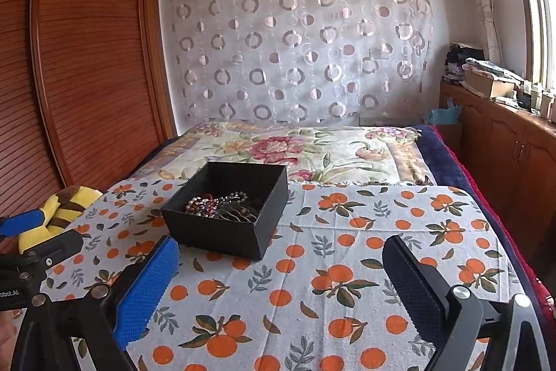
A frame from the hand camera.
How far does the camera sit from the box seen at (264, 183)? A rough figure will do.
36 cm.

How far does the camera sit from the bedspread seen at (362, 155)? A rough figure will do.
109 cm.

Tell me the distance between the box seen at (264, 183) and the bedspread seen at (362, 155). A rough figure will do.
83 cm.

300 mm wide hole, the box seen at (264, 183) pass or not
Yep.

